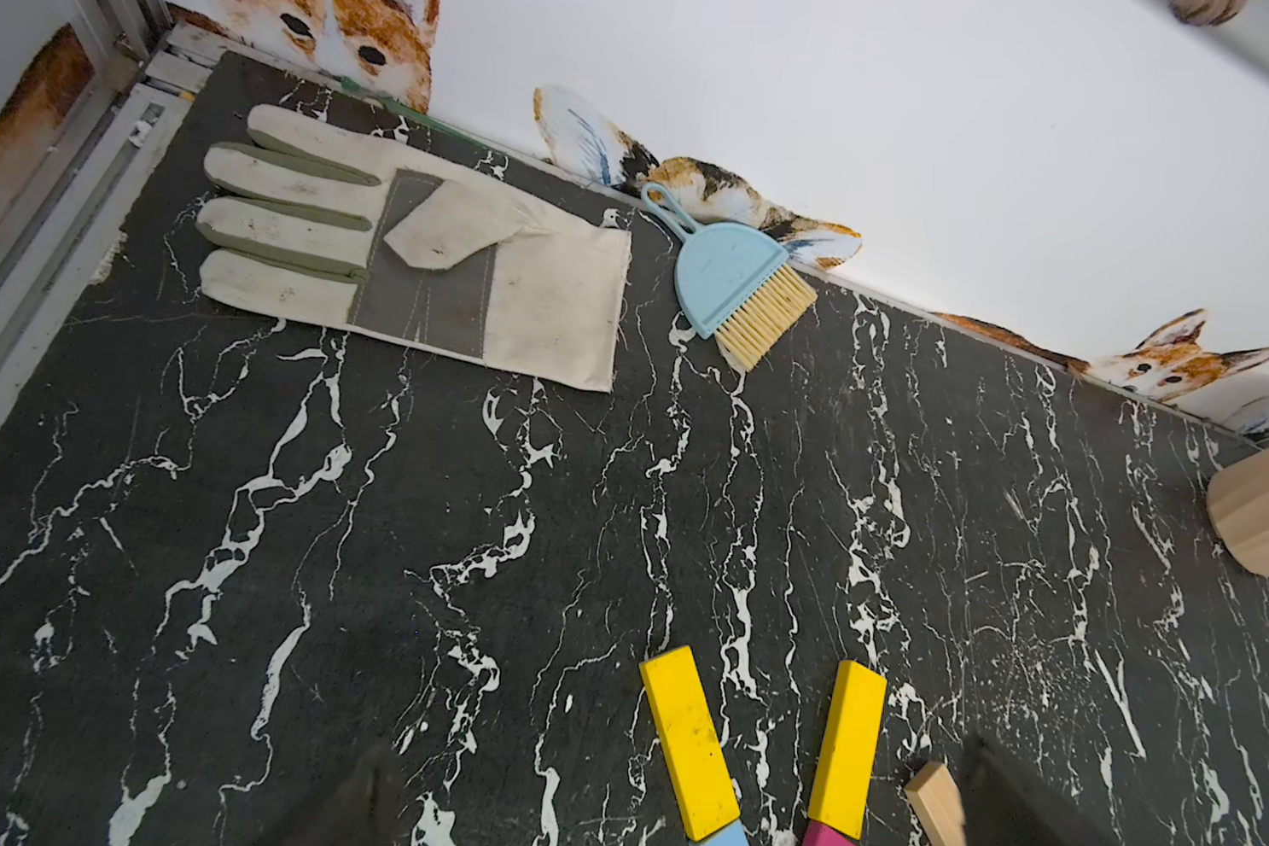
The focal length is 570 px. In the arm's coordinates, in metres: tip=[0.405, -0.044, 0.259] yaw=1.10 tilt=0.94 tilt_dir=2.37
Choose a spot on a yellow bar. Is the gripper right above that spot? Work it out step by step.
Yellow bar: pixel (699, 775)
Spot straight below the gripper: (510, 731)
Error right in the image ≈ 0.102 m
Error up in the image ≈ -0.022 m
Image right, in the arm's axes = (cos(yaw), sin(yaw)) = (cos(1.10), sin(1.10)) = (0.454, 0.891)
Image up, in the arm's axes = (-sin(yaw), cos(yaw)) = (-0.891, 0.454)
Move = error right × image right + error up × image up = 0.102 × (0.454, 0.891) + (-0.022) × (-0.891, 0.454) = (0.066, 0.081) m
New position = tip + move = (0.405, -0.044) + (0.066, 0.081) = (0.471, 0.037) m
Distance to move = √(0.066² + 0.081²) = 0.104 m
Lined up (within 0.02 m)? 0.104 ≥ 0.02, so no
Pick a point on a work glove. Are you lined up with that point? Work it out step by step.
Work glove: pixel (369, 238)
Spot straight below the gripper: (510, 731)
Error right in the image ≈ -0.116 m
Error up in the image ≈ 0.261 m
Image right, in the arm's axes = (cos(yaw), sin(yaw)) = (cos(1.10), sin(1.10)) = (0.454, 0.891)
Image up, in the arm's axes = (-sin(yaw), cos(yaw)) = (-0.891, 0.454)
Move = error right × image right + error up × image up = -0.116 × (0.454, 0.891) + 0.261 × (-0.891, 0.454) = (-0.285, 0.015) m
New position = tip + move = (0.405, -0.044) + (-0.285, 0.015) = (0.120, -0.029) m
Distance to move = √((-0.285)² + 0.015²) = 0.285 m
Lined up (within 0.02 m)? 0.285 ≥ 0.02, so no
